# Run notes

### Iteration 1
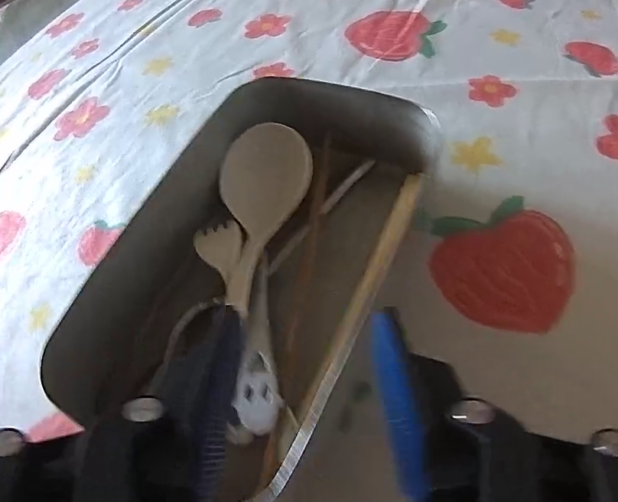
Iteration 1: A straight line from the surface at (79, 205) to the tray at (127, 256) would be 119 millimeters long.

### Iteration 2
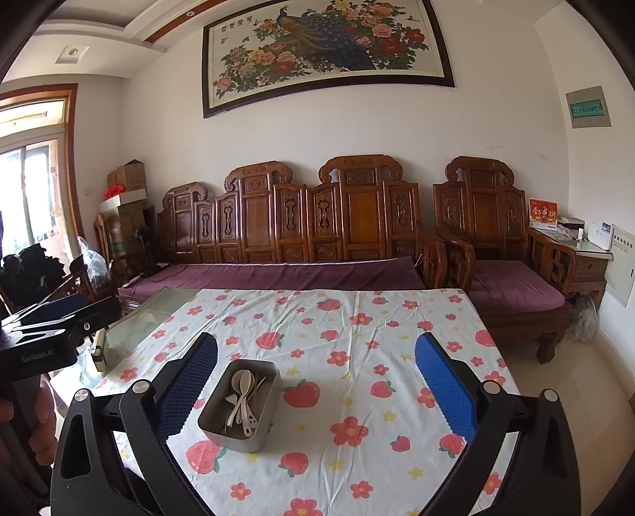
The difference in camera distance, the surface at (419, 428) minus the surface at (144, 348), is -276 millimeters.
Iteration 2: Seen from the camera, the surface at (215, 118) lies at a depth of 1499 millimeters.
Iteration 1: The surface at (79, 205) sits 305 millimeters from the camera.
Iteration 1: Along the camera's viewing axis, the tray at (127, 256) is 217 millimeters out.
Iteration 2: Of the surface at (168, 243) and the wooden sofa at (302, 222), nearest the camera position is the wooden sofa at (302, 222).
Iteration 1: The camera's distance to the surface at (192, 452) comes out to 74 millimeters.
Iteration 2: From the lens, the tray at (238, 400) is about 436 millimeters away.
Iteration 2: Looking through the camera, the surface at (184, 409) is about 77 millimeters away.
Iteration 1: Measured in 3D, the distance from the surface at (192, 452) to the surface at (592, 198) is 260 millimeters.
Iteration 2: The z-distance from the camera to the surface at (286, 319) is 764 millimeters.
